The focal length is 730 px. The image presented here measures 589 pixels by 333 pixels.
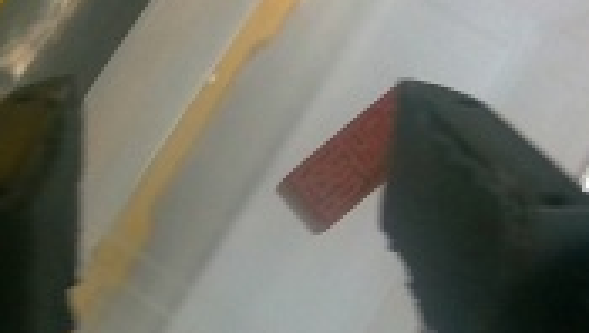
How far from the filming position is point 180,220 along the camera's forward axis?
1.004 ft

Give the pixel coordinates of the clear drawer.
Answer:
[503,25]

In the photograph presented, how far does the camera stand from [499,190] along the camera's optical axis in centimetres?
8.3

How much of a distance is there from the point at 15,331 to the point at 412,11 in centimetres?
27.2

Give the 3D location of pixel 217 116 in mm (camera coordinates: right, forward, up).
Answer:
(-34, 314, 22)

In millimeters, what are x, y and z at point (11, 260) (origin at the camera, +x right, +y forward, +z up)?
(-30, 75, -10)

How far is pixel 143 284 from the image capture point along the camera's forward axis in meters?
0.30

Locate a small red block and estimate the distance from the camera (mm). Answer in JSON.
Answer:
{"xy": [338, 169], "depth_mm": 166}

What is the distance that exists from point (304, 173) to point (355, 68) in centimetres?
16.1

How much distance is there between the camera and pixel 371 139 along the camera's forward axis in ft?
0.55

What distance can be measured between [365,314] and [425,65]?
0.11 metres

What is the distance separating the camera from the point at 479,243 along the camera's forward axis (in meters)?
0.09

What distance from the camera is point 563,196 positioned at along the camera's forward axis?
81 millimetres

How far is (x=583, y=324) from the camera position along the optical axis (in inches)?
3.25

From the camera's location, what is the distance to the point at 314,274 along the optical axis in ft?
1.00
